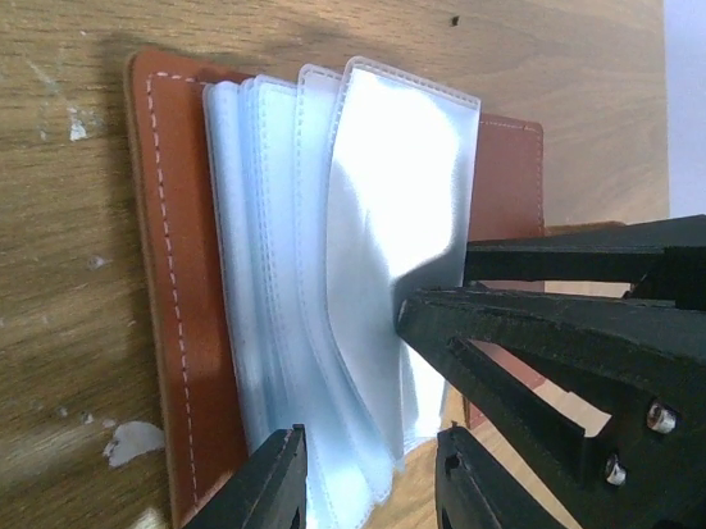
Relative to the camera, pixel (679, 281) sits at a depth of 12.4 centimetres.
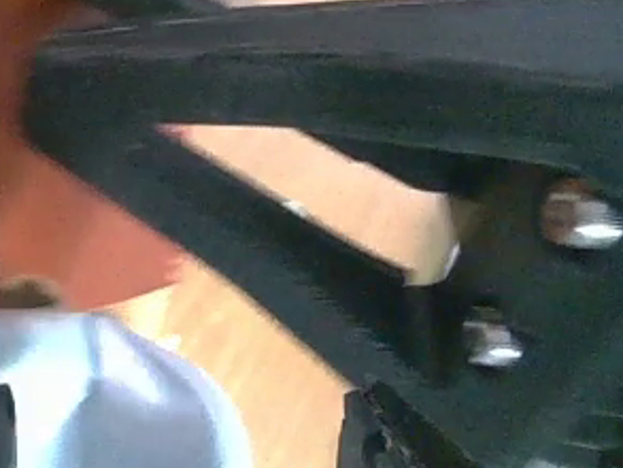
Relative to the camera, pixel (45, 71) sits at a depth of 9.4 centimetres.
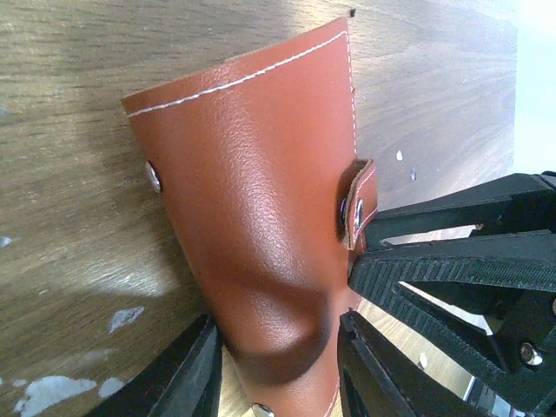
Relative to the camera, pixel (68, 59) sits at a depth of 6.7 centimetres.
